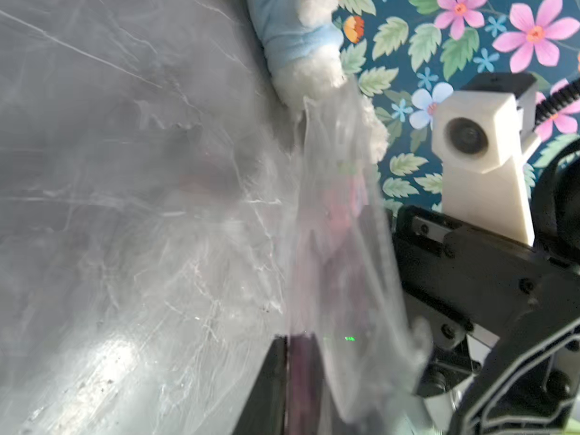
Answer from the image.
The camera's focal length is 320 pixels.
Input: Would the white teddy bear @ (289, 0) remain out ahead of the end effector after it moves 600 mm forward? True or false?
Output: False
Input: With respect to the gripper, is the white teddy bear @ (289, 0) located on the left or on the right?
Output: left
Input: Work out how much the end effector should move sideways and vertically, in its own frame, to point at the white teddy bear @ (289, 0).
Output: Left: 27 mm and up: 88 mm
